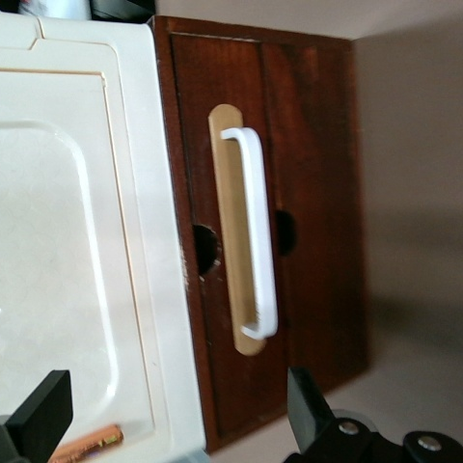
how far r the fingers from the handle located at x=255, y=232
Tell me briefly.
The separation between the fingertips and the handle located at x=255, y=232 measures 5.4 inches.
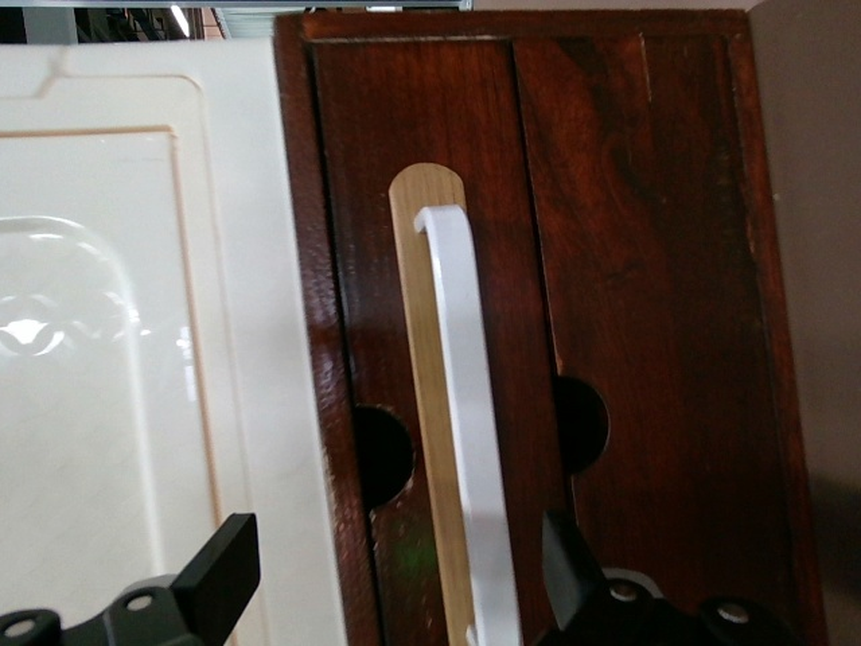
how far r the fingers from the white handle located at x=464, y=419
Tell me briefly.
The separation between the fingertips and the white handle located at x=464, y=419 measures 1.3 inches.
